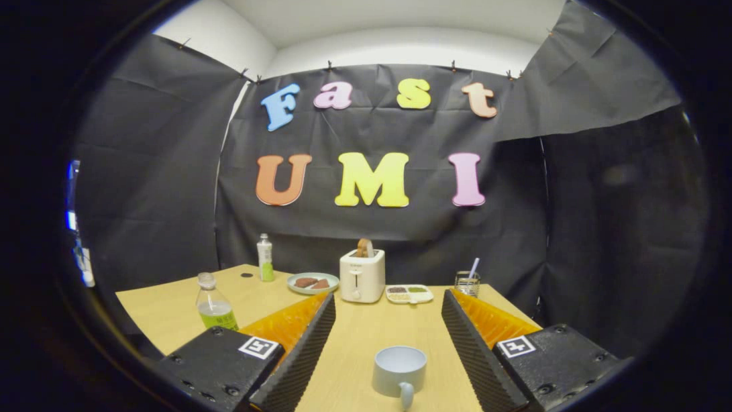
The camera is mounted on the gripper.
Q: Give the 3D distance separating the surface at <237, 286> and the surface at <269, 239>.
A: 37.5 centimetres B: 18.0 centimetres
A: A
Q: Give the 3D distance separating the surface at <271, 300> and the surface at <378, 73>.
A: 137.2 centimetres B: 70.3 centimetres
A: A
Q: Give the 3D distance separating the surface at <557, 111> and the surface at <554, 306>.
A: 186.4 centimetres B: 60.6 centimetres C: 106.3 centimetres
A: C
Q: From the camera's point of view, is the surface at <271, 300> or the surface at <269, 239> farther away?
A: the surface at <271, 300> B: the surface at <269, 239>
A: B
Q: Where along the depth axis is the surface at <378, 73>, counting from the camera?
A: 52.1 centimetres B: 104.4 centimetres
A: B
Q: What's the depth of the surface at <457, 123> in this frame?
A: 45.1 centimetres B: 21.5 centimetres C: 94.7 centimetres
A: C
Q: what is distance of the surface at <554, 306> to the camera
A: 30.5 centimetres B: 256.1 centimetres C: 126.0 centimetres D: 62.0 centimetres
A: D
Q: Compute the depth of the surface at <557, 111> in camera coordinates.
A: 408.7 centimetres B: 108.0 centimetres C: 55.5 centimetres D: 210.1 centimetres
A: C
